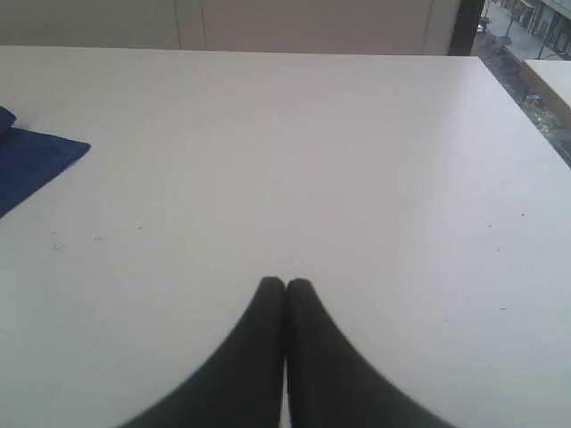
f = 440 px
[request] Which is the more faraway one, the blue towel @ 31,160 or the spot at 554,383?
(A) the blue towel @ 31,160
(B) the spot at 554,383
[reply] (A) the blue towel @ 31,160
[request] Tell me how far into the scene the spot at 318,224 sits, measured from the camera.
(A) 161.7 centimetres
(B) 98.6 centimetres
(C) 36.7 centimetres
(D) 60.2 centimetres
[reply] (C) 36.7 centimetres
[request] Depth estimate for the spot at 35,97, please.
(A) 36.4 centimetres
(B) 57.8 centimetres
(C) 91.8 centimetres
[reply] (B) 57.8 centimetres
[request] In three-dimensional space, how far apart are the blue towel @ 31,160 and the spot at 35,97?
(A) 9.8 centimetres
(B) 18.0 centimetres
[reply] (B) 18.0 centimetres
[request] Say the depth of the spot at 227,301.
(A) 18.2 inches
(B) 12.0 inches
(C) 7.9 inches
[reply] (B) 12.0 inches
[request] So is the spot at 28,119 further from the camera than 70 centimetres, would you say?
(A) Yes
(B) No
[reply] (B) No
